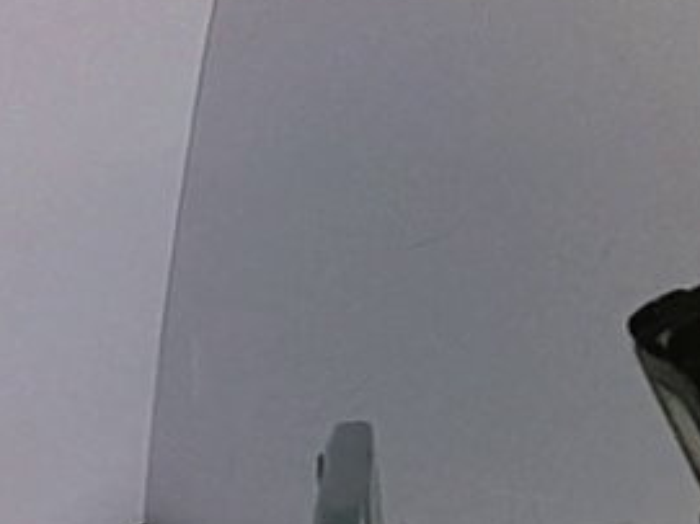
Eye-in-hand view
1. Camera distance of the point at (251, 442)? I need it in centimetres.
84.4 cm
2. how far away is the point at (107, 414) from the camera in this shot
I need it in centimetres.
82.1 cm
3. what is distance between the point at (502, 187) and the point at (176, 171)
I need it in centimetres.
31.0 cm
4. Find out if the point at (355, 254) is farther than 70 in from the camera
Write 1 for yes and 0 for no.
0
